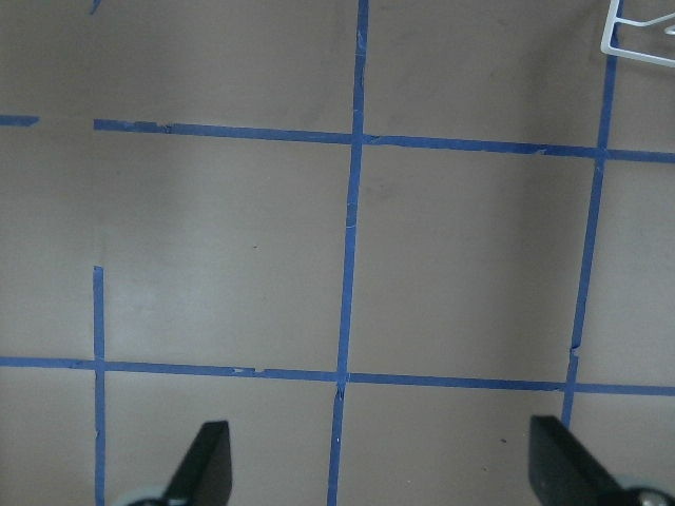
measured depth of pixel x=252, y=290 - 48.7 cm.
pixel x=44, y=51 camera range - 45.2 cm.
est. distance pixel x=252, y=290 to pixel x=393, y=429 - 20.7 cm.
depth to pixel x=111, y=404 - 50.1 cm.
pixel x=393, y=429 depth (from camera) - 51.0 cm.
distance from camera to pixel x=406, y=21 - 45.4 cm.
pixel x=107, y=50 camera depth - 45.3 cm.
pixel x=117, y=80 z-depth - 45.7 cm.
